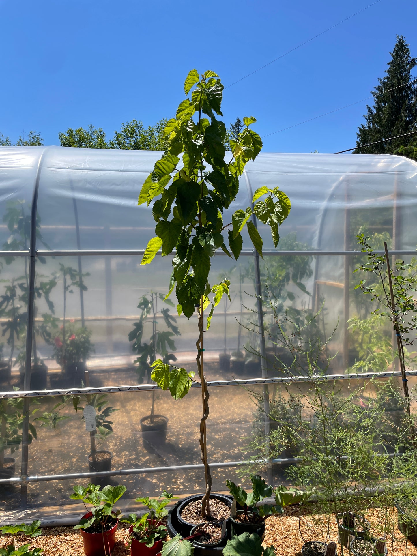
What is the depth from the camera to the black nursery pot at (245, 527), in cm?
222.3
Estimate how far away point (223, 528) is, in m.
2.119
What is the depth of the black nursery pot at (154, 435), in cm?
314.8
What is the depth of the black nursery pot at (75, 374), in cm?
305.1
